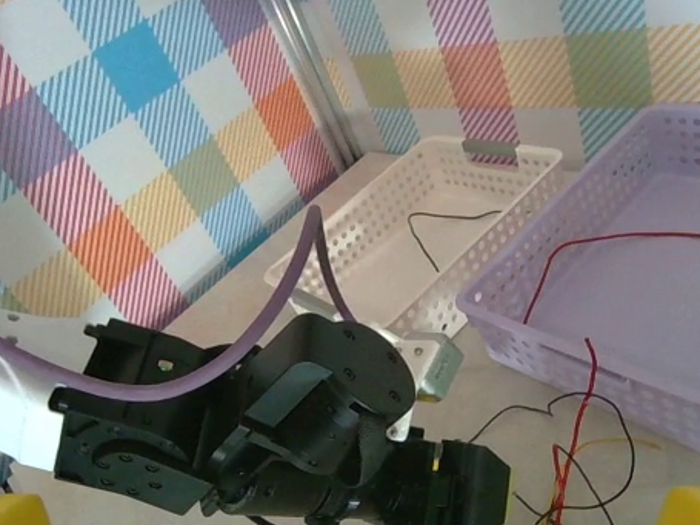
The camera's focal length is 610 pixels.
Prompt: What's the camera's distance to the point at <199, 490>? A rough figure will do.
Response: Around 11 in

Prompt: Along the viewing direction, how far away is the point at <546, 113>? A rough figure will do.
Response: Around 30 in

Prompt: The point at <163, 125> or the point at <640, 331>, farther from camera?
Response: The point at <163, 125>

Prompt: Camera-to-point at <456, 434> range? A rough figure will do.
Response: Around 20 in

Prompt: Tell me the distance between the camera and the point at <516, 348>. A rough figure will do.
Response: Around 20 in

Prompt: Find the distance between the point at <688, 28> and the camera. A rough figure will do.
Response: Around 23 in

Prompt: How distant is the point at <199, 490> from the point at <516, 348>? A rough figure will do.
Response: Around 13 in

